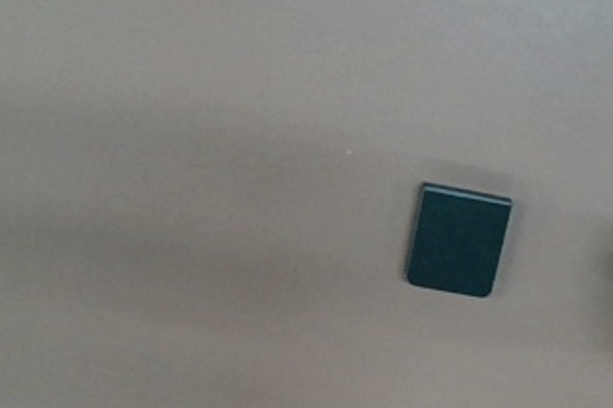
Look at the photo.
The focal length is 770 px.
Prompt: From what you can see, is the small black phone too wide to fit between fingers opened to 4 cm?
A) Yes B) No
Response: A)

Prompt: Must the small black phone go left or right to be in the horizontal centre of the picture?
A) right B) left
Response: B)

